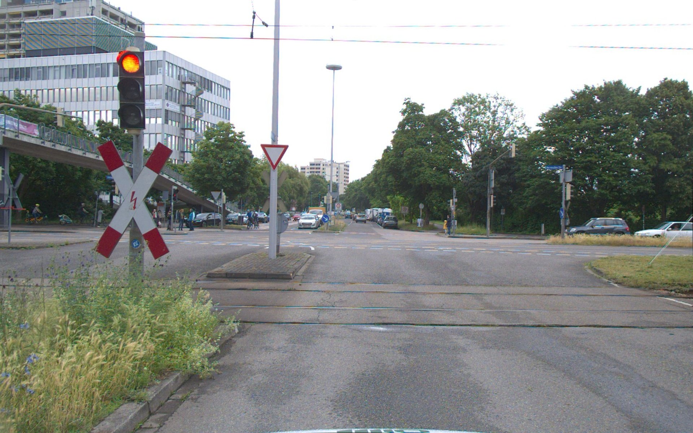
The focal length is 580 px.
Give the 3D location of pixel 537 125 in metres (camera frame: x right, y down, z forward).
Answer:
(18.73, -8.48, 59.04)

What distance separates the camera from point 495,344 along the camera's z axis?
7.02 metres

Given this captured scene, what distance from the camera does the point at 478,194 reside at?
61.4 m

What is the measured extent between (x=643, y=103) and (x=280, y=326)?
2113 inches

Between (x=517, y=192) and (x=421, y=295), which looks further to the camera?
(x=517, y=192)

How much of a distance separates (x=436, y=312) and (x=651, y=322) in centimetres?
324

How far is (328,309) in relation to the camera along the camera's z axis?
31.2ft

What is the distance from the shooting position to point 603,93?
54.5 m

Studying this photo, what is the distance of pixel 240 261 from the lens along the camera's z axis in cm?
1614

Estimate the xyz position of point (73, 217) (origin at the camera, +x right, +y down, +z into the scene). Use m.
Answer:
(-29.32, 0.42, 61.21)

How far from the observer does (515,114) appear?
67055 mm

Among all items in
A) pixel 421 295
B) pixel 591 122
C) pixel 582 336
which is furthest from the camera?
pixel 591 122

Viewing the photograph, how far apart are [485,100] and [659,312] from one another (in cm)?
6000

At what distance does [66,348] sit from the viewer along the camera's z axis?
185 inches

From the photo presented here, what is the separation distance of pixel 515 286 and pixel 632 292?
2.38 metres

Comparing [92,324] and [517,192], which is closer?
[92,324]

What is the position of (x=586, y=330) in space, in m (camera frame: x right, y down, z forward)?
(3.22, 1.54, 8.01)

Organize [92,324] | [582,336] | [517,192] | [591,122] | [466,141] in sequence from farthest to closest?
[466,141] → [517,192] → [591,122] → [582,336] → [92,324]

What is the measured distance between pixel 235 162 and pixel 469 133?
30.9 meters

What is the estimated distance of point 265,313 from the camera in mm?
8937

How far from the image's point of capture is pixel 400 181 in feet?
240

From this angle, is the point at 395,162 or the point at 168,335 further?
the point at 395,162

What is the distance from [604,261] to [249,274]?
10782mm
